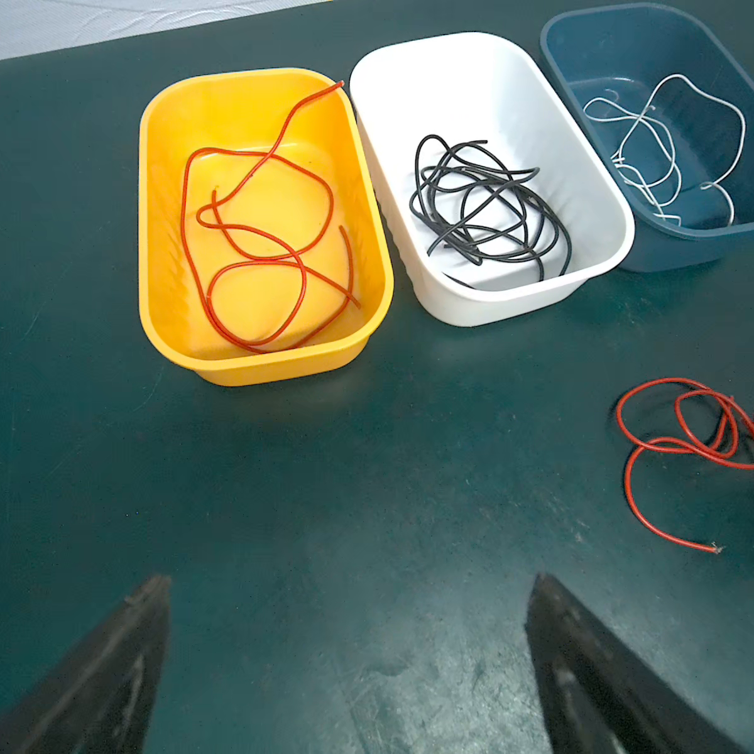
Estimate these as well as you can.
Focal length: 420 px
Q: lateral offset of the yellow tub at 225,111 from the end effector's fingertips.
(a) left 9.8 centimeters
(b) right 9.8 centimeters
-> a
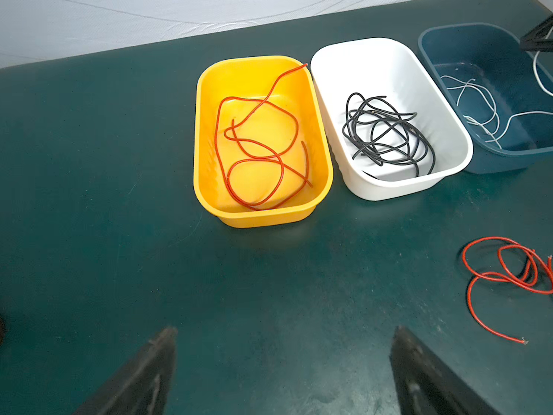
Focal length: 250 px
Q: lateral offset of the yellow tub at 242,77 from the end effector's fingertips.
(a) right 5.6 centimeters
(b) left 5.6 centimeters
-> b
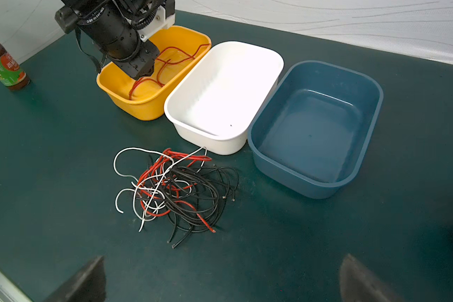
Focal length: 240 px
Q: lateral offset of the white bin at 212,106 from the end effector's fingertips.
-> left 1.7 centimeters
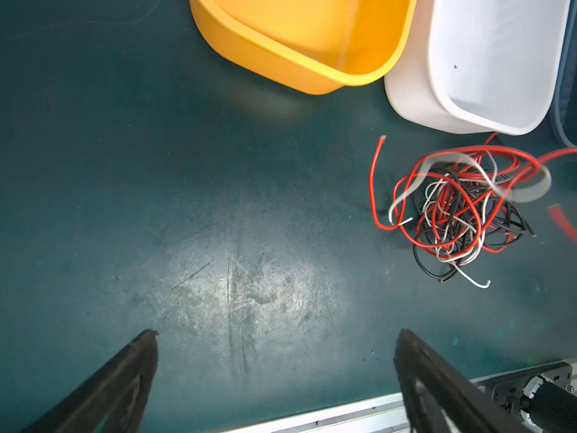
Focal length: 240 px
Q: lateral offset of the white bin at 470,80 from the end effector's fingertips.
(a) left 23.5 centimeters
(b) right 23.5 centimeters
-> b
